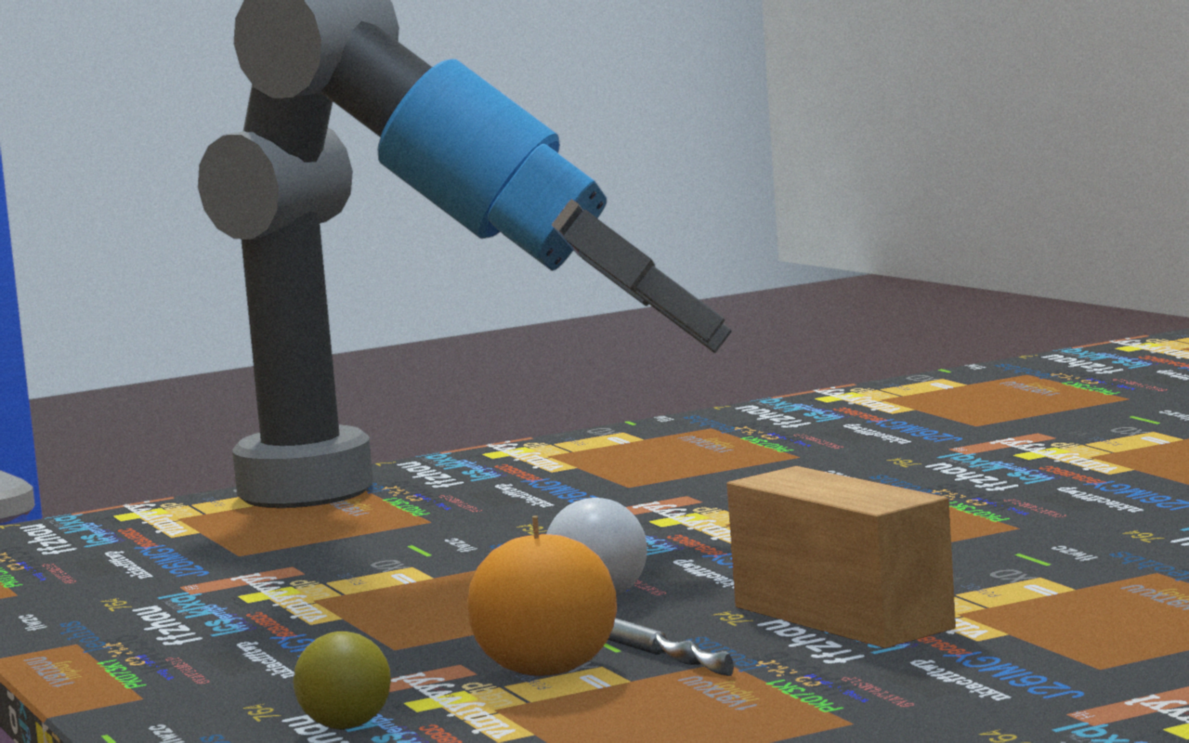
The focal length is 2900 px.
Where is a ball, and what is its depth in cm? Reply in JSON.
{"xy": [342, 680], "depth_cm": 125.3}
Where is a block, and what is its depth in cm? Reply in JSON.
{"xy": [842, 555], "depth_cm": 134.9}
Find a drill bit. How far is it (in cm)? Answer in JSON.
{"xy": [672, 649], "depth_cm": 133.8}
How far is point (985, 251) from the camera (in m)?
6.350
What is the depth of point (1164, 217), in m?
5.849
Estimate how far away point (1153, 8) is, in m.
5.780
